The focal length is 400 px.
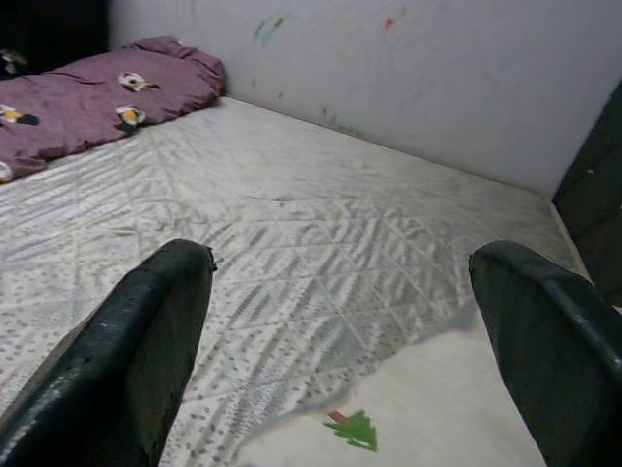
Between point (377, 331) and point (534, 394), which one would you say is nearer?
point (534, 394)

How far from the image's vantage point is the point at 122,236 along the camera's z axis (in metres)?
0.716

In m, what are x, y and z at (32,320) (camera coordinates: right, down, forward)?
(-0.370, 0.115, 0.535)

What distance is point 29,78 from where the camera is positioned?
1232 mm

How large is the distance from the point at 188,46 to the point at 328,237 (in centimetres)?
111.6

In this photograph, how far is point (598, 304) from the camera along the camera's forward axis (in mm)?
67

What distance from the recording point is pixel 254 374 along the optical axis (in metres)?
0.533

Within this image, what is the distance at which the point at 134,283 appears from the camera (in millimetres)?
69

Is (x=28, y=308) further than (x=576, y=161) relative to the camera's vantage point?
No

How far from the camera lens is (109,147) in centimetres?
99.1

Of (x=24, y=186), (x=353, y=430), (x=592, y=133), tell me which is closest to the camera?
(x=353, y=430)

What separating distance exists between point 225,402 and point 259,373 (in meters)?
0.061

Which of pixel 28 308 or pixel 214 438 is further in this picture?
pixel 28 308

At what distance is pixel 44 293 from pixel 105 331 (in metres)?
0.629

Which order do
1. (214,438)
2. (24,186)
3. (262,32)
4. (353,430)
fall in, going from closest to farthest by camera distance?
(353,430) → (214,438) → (24,186) → (262,32)

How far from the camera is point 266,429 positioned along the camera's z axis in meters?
0.375

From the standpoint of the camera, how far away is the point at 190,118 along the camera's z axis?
49.95 inches

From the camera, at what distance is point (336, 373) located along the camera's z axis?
56.3 cm

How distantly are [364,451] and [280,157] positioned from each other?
35.94 inches

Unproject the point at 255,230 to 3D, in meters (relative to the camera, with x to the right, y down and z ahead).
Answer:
(-0.112, -0.005, 0.813)

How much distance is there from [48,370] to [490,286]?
0.287ft

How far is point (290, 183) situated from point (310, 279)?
0.375m

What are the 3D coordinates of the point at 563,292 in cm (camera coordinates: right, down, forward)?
(4.4, 1.0, 7.0)
